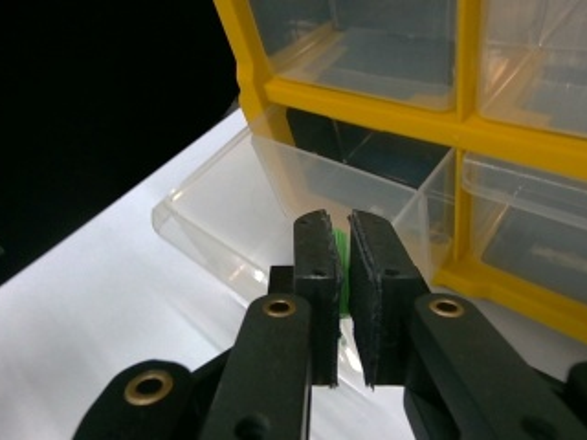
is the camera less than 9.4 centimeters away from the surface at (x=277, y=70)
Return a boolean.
false

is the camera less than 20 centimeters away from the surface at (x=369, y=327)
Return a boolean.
true

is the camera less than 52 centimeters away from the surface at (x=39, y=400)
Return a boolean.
true

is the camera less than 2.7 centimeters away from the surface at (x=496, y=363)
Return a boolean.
false

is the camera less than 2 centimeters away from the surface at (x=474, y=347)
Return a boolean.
false

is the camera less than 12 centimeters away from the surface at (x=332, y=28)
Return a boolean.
false

